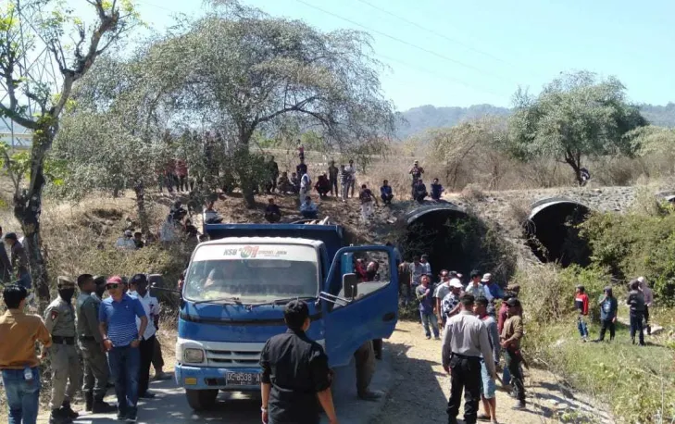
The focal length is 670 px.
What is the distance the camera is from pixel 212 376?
7.43 meters

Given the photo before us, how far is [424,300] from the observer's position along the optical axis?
1430cm

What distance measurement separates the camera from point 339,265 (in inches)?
352

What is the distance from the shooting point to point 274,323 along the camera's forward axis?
7.43m

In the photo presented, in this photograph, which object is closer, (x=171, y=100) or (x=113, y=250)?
(x=113, y=250)

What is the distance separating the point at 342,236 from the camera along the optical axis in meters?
10.0

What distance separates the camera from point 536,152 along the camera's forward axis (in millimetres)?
33094

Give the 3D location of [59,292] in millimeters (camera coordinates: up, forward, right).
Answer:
(-882, 7344, -3060)

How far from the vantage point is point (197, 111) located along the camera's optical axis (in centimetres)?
1955

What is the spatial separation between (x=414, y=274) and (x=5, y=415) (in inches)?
467

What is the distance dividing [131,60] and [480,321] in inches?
653

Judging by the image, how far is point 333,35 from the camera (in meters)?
22.9

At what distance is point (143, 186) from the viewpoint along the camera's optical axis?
60.9ft

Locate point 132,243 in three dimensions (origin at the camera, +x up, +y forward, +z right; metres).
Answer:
(-0.70, 15.06, -4.62)

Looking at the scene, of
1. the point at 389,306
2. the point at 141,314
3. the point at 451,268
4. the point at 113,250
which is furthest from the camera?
the point at 451,268

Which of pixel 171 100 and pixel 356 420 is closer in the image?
pixel 356 420

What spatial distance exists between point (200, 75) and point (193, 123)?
140 cm

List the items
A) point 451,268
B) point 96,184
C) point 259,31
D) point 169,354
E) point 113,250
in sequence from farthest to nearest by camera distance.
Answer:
point 451,268, point 259,31, point 96,184, point 113,250, point 169,354

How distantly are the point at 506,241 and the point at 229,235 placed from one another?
1635 cm

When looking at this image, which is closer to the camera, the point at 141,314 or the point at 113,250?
the point at 141,314

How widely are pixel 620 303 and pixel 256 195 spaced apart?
12.8m

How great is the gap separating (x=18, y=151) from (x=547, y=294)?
41.3 feet

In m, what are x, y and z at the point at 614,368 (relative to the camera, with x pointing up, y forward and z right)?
(-1.98, 8.41, 3.49)
